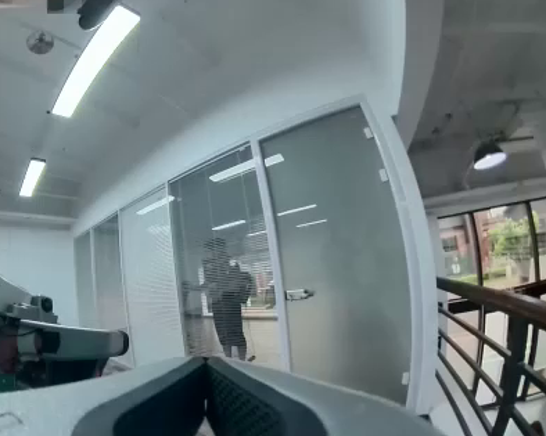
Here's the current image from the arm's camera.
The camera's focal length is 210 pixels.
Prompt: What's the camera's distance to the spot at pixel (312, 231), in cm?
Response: It's 157.6 centimetres away.

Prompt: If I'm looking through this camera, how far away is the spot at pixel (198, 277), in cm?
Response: I'd say 180.3 centimetres.

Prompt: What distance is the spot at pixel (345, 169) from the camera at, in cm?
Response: Roughly 156.3 centimetres from the viewpoint.

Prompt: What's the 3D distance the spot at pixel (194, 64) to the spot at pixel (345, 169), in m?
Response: approx 2.062 metres

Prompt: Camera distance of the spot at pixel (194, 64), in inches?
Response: I'd estimate 83.7 inches.

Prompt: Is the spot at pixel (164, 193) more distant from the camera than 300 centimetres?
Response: no

